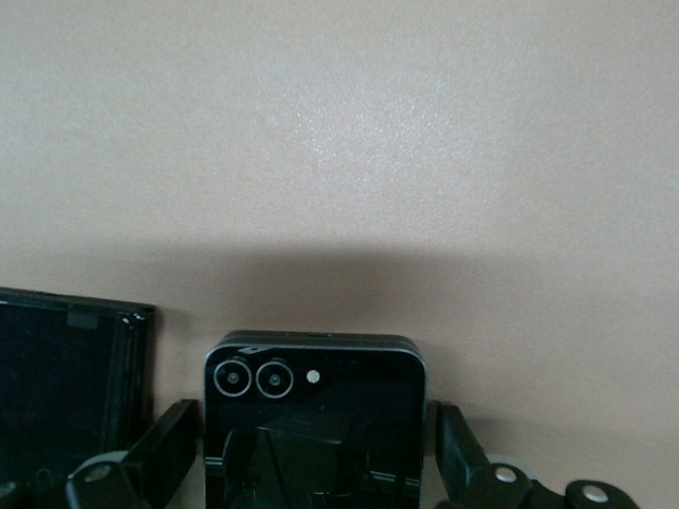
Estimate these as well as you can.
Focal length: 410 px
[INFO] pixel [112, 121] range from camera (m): 0.135
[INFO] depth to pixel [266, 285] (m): 0.141
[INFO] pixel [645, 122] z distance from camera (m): 0.134
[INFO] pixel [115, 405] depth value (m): 0.134
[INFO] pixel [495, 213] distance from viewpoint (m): 0.137
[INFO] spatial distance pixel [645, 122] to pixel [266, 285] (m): 0.137
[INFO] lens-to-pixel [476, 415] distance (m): 0.145
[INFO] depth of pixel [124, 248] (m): 0.140
